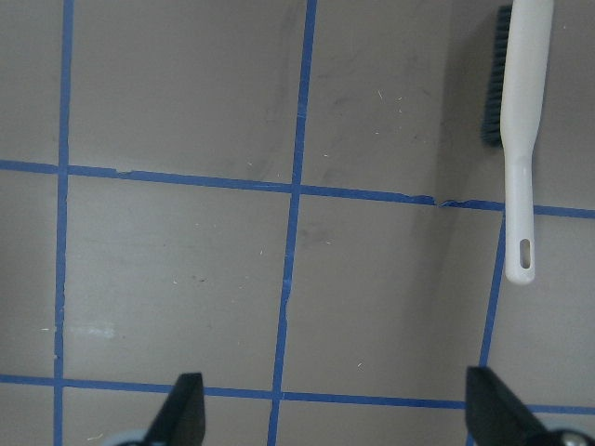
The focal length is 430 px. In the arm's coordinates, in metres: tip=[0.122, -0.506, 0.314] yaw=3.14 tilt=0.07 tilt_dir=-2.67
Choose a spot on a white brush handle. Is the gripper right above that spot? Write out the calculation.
White brush handle: pixel (527, 48)
Spot straight below the gripper: (295, 256)
Error right in the picture ≈ 0.218 m
Error up in the picture ≈ 0.199 m
Picture right, in the arm's axes = (cos(yaw), sin(yaw)) = (cos(3.14), sin(3.14)) = (-1.000, 0.002)
Picture up, in the arm's axes = (-sin(yaw), cos(yaw)) = (-0.002, -1.000)
Move = error right × picture right + error up × picture up = 0.218 × (-1.000, 0.002) + 0.199 × (-0.002, -1.000) = (-0.218, -0.199) m
Goal = tip + move = (0.122, -0.506) + (-0.218, -0.199) = (-0.096, -0.705) m
Distance to move = √((-0.218)² + (-0.199)²) = 0.295 m
Lined up (within 0.02 m)? 0.295 ≥ 0.02, so no
